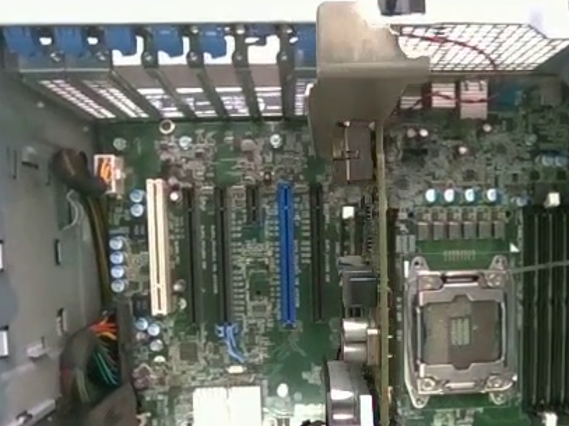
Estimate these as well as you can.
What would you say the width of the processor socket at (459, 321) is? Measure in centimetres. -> 7.7cm
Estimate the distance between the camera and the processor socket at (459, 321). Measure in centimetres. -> 37.2cm
